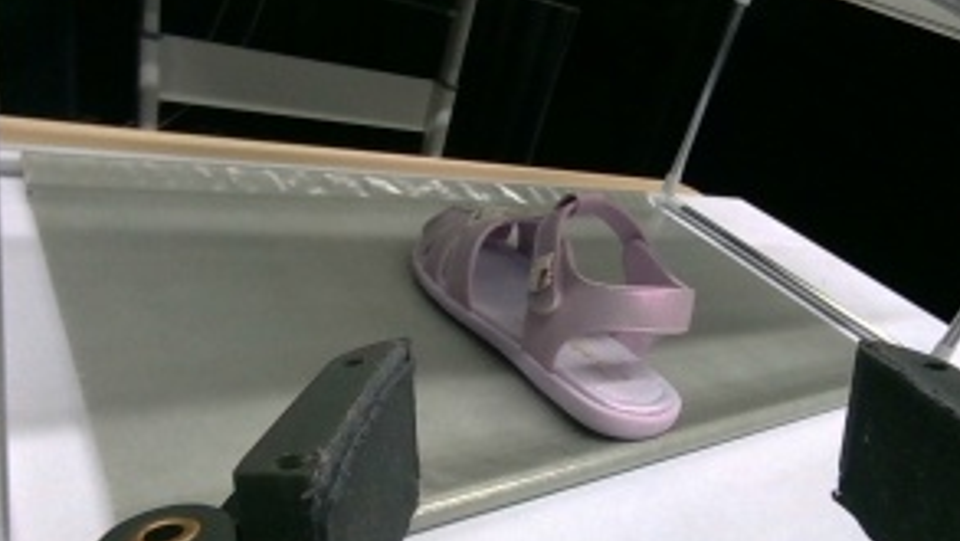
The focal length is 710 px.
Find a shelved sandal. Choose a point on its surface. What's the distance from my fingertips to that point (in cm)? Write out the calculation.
Where the fingertips would meet: at (630, 388), depth ≈ 11.4 cm
Shelved sandal: at (571, 326), depth ≈ 27.8 cm
Forward = object depth - fingertip depth = 27.8 - 11.4 = 16.4 cm
Right of the fingertips ≈ -0.9 cm
Down from the fingertips ≈ -1.4 cm
Straight-line distance = √(forward² + right² + down²) = √(16.4² + (-0.9)² + (-1.4)²) = 16.5 cm
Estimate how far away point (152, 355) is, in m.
0.25
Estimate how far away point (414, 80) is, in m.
2.01
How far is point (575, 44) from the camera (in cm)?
191.0
